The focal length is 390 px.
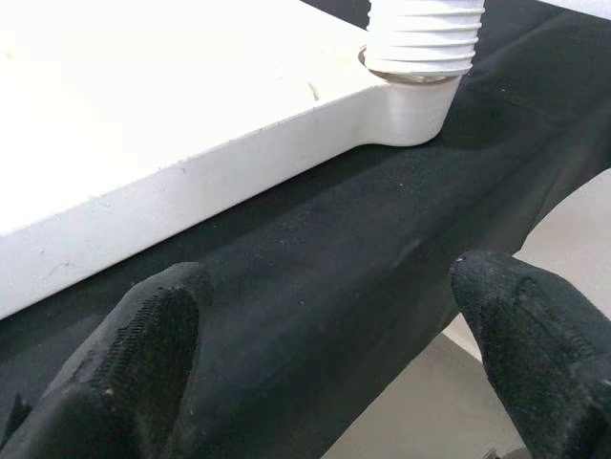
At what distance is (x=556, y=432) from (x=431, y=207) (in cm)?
13.2

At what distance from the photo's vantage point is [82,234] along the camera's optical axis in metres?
0.134

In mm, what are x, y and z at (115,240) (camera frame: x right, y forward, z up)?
(-71, 142, -4)

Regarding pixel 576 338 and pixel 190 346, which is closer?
pixel 576 338

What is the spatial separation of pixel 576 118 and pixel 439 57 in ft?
0.425

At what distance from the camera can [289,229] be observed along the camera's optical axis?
6.89 inches

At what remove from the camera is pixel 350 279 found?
160 mm

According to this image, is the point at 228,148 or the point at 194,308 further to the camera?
the point at 228,148

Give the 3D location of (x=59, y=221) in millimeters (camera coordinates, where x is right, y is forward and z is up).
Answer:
(-83, 129, 2)

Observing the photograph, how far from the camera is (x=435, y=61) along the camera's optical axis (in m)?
0.180

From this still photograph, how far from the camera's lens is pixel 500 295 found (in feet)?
0.260

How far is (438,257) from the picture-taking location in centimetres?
17.6

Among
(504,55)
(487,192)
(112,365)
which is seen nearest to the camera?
(112,365)

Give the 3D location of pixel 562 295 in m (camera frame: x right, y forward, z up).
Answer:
(0.046, 0.070, -0.012)

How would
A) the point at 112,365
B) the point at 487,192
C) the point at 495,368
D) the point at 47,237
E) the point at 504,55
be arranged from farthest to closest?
1. the point at 504,55
2. the point at 487,192
3. the point at 47,237
4. the point at 495,368
5. the point at 112,365

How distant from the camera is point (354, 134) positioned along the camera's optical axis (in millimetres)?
192

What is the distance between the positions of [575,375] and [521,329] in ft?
0.043

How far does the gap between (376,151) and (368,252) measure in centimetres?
7.1

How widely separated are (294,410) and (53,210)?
0.347ft

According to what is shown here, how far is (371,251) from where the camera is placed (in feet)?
0.554

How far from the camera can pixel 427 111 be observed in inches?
8.05

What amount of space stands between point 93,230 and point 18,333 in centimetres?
4.6

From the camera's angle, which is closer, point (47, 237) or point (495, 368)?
point (495, 368)
